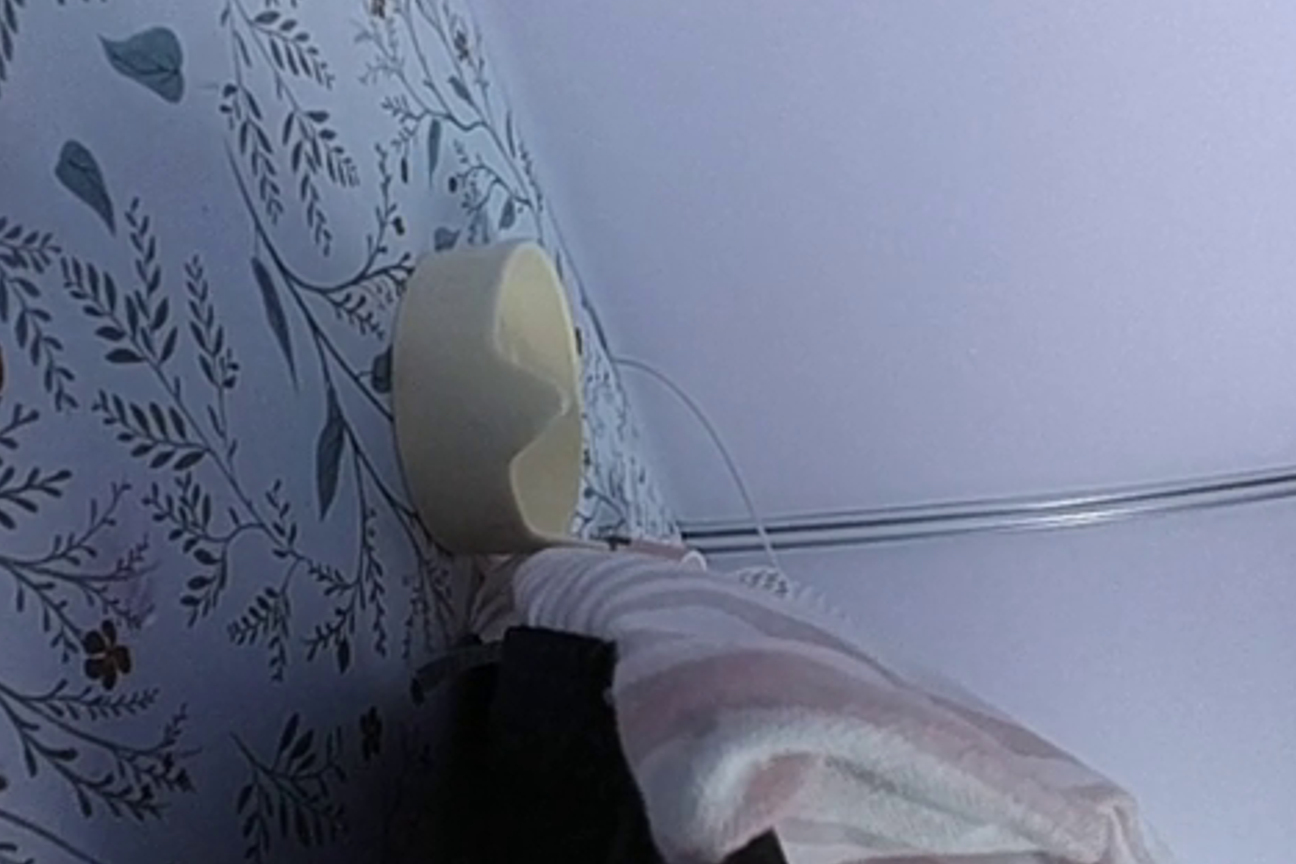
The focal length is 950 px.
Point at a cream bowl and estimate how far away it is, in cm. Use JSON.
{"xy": [494, 402], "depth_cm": 31.5}
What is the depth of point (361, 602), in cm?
28.1
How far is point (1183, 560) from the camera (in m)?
0.996
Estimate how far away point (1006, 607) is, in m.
1.005
